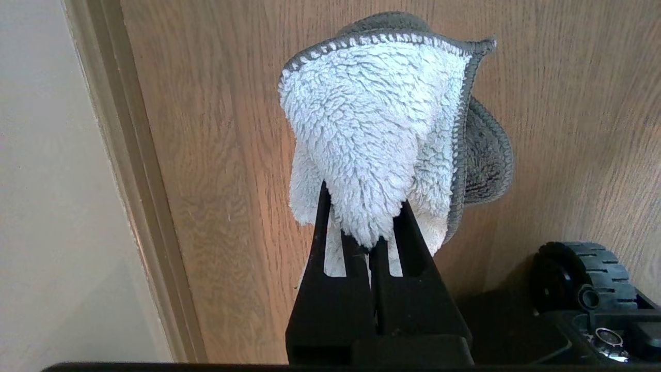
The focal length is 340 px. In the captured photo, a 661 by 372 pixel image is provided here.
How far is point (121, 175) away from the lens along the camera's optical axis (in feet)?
1.34

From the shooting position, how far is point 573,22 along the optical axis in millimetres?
396

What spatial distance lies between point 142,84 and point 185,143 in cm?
8.8

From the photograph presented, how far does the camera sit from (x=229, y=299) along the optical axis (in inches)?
22.99

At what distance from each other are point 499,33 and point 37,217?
525 millimetres

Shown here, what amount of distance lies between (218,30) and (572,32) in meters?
0.43

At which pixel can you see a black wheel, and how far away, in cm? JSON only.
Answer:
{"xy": [584, 274], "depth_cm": 41.8}

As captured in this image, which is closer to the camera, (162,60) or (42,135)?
(42,135)

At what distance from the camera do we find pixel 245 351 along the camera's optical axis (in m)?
0.64

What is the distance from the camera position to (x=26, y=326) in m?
0.30

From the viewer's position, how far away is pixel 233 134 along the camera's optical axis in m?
0.46

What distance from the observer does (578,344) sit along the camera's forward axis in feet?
1.05

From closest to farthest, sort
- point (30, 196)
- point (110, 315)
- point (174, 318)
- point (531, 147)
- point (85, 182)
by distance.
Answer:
point (30, 196) → point (85, 182) → point (110, 315) → point (531, 147) → point (174, 318)

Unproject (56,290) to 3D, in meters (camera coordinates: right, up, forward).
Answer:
(-0.268, -0.097, 0.330)

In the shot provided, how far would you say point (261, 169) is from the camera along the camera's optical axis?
0.48m

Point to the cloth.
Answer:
(377, 135)

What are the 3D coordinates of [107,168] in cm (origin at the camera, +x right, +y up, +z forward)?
(-26.1, 2.7, 39.5)

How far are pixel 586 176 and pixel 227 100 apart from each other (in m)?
0.51

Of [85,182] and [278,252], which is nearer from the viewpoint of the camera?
[85,182]
